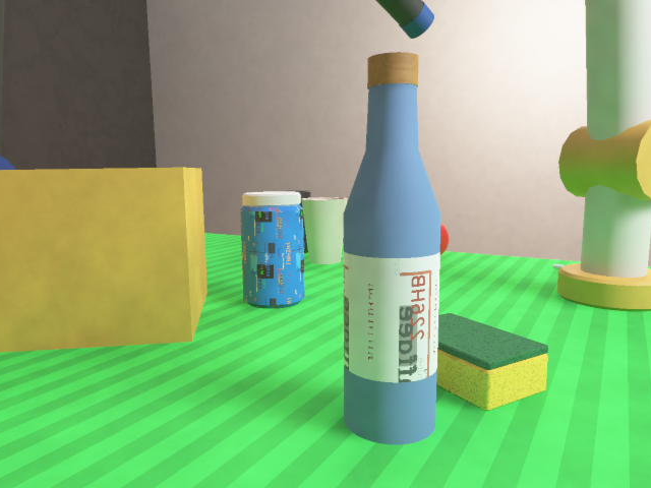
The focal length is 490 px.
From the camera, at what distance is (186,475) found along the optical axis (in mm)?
268

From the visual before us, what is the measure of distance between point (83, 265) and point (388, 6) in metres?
0.37

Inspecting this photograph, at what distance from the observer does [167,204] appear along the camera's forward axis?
455mm

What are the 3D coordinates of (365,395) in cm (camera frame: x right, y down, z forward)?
(2.4, 9.3, 30.1)

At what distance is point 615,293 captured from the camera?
22.56 inches

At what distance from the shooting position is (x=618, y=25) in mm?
546

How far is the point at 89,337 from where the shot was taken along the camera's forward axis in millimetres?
461

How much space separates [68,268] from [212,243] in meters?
0.68

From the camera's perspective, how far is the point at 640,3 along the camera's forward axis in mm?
537

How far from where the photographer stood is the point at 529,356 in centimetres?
35.5

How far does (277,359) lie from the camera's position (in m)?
0.43

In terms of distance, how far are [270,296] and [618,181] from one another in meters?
0.42

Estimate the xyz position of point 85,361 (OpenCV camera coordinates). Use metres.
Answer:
(-0.214, 0.105, 0.428)

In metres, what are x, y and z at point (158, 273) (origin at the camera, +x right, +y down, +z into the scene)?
(-0.161, 0.029, 0.463)

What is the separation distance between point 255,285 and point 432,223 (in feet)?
1.11

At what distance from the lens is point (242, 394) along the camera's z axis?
1.196 ft

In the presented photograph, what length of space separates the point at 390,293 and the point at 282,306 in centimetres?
32.2
